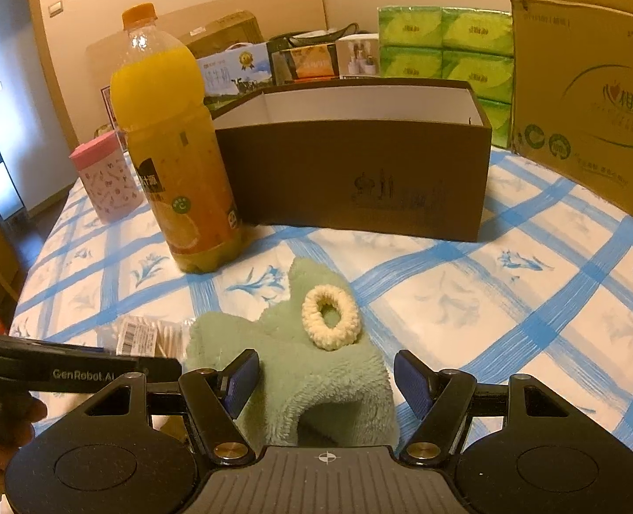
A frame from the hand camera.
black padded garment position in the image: not in the image
est. distance pixel (454, 299) to pixel (300, 208) (mm): 182
green cloth in view: yes
pink cup (x, y): (107, 176)
pixel (589, 258) to the scrunchie at (331, 322) straight line (mm): 275
